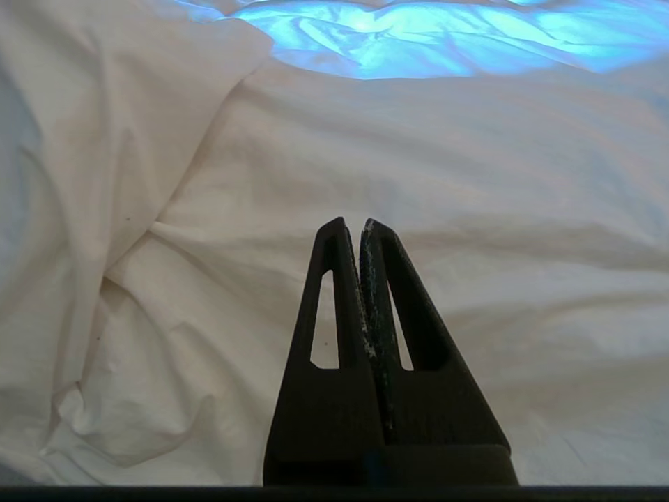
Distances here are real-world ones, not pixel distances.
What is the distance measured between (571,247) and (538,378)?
3.88 inches

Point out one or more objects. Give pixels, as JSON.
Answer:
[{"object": "draped duvet", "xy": [471, 181]}]

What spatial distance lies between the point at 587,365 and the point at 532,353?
0.034 metres

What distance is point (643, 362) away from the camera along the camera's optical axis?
0.924 ft

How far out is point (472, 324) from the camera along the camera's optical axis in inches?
11.80

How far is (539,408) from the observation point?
0.934 ft

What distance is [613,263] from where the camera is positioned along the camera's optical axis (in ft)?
1.030

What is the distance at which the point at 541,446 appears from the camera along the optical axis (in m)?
0.278

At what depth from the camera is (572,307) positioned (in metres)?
0.301

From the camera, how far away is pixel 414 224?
0.331 m

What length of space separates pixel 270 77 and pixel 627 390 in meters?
0.371

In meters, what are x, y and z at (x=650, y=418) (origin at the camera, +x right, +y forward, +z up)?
(0.193, 0.273, -0.102)

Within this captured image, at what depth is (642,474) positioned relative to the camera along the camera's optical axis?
0.861 ft

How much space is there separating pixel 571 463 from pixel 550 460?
11 mm

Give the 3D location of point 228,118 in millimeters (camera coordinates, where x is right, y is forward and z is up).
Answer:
(-92, 384, 114)
